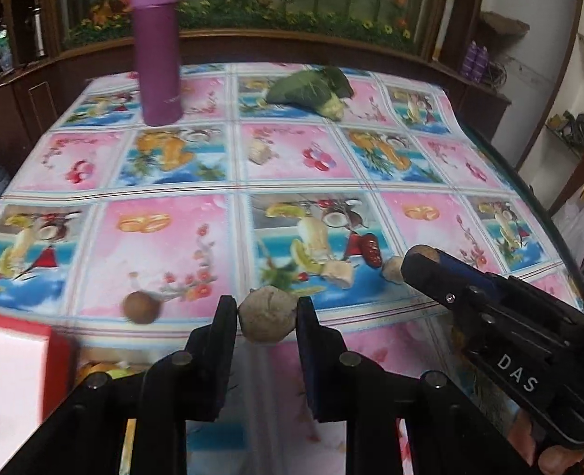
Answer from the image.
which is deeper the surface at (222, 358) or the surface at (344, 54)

surface at (344, 54)

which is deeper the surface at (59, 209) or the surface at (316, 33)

surface at (316, 33)

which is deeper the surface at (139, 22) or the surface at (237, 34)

surface at (237, 34)

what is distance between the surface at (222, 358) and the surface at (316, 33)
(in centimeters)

132.5

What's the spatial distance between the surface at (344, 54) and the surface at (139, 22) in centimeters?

108.2

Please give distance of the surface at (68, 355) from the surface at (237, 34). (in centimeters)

120.0

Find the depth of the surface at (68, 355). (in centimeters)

13.1

